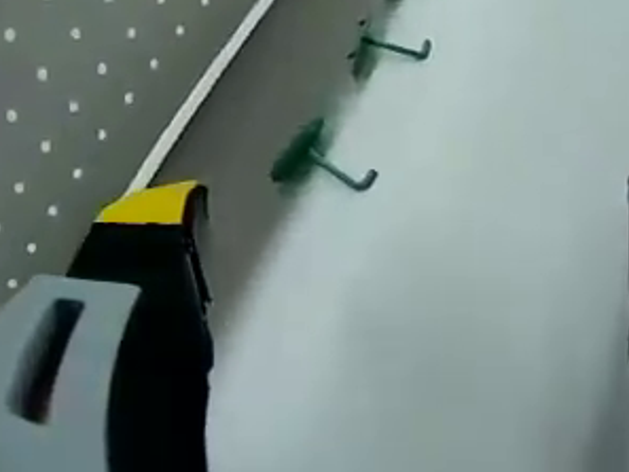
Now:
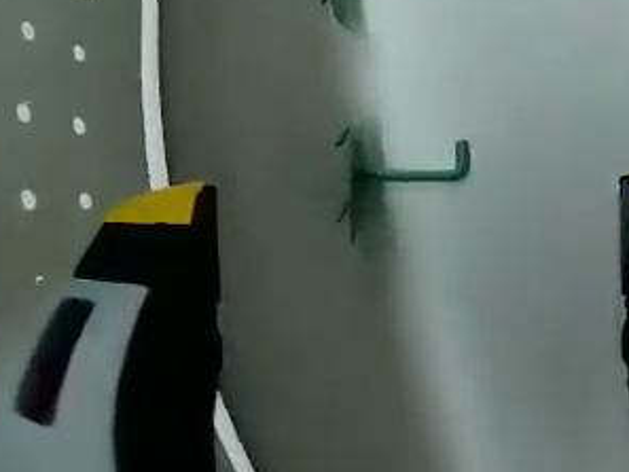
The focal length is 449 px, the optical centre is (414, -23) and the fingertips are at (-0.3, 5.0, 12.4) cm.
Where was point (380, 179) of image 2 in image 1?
[314, 160]
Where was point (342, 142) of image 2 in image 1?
[308, 129]
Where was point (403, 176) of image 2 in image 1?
[328, 167]
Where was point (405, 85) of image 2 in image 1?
[365, 123]
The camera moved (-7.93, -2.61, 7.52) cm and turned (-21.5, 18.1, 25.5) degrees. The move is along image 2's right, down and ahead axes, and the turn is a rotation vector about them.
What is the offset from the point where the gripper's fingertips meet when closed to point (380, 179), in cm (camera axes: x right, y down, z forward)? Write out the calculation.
Same point in image 1: (314, 160)
Lens distortion: large, but it mostly cancels out here
Corrected for the turn = (314, 160) rotated by (21.5, -18.1, -25.5) degrees = (227, 51)
Disparity in x = 227 - 380 = -153 px
Pixels from centre = 227 - 414 = -187 px
Depth = (focal length * move right - pixels from centre * move ahead) / disparity = (449 * (-7.93) - (-187) * 7.52) / (-153) = (-3560.57 - (-1406.24)) / (-153) = -2154.33 / (-153) = 14.1 cm
Right of the camera: about -1.2 cm
Down from the camera: about 6.8 cm
From the fingertips = (right, down, depth) - fingertips = (-1.2, 6.8, 14.1) - (-0.3, 5.0, 12.4) = (-0.9, 1.8, 1.7) cm
Between the fingers? no
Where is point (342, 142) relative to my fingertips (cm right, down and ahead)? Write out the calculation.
Same point in image 1: (308, 129)
Lens distortion: small
Corrected for the turn = (308, 129) rotated by (21.5, -18.1, -25.5) degrees = (204, 29)
Disparity in x = 204 - 342 = -138 px
Pixels from centre = 204 - 414 = -210 px
Depth = (focal length * move right - pixels from centre * move ahead) / disparity = (449 * (-7.93) - (-210) * 7.52) / (-138) = (-3560.57 - (-1579.2)) / (-138) = -1981.37 / (-138) = 14.4 cm
Right of the camera: about -2.4 cm
Down from the camera: about 5.6 cm
From the fingertips = (right, down, depth) - fingertips = (-2.4, 5.6, 14.4) - (-0.3, 5.0, 12.4) = (-2.1, 0.6, 2.0) cm
Between the fingers? no
